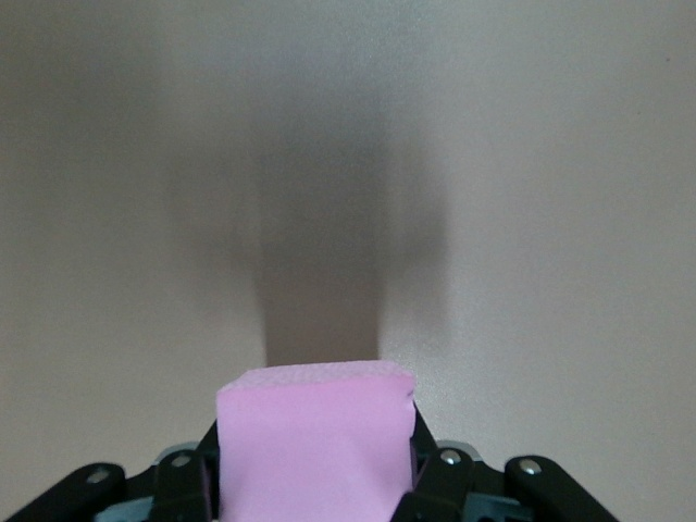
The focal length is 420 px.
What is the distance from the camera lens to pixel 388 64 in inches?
8.59

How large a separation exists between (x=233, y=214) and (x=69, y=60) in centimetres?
12.1

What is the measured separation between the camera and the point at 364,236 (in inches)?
8.78

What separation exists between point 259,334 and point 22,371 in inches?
5.38

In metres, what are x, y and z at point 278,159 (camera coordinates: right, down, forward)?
(-0.038, -0.055, 0.223)

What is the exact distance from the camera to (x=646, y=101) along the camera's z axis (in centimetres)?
21.4

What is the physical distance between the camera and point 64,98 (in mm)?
225

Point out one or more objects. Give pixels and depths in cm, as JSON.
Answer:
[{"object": "pink block", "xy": [313, 449], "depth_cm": 11.8}]

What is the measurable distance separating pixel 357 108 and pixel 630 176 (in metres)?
0.146

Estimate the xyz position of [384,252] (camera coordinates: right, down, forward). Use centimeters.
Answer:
(1.8, -0.5, 22.3)

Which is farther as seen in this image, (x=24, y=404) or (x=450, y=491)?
(x=24, y=404)

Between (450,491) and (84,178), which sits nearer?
(450,491)

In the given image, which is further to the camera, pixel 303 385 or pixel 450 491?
pixel 303 385

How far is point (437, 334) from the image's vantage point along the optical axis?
224mm

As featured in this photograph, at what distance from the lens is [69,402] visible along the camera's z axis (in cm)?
23.4

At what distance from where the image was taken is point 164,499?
0.303 ft

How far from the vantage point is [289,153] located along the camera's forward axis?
22.2 cm

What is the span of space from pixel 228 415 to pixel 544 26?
23.3cm
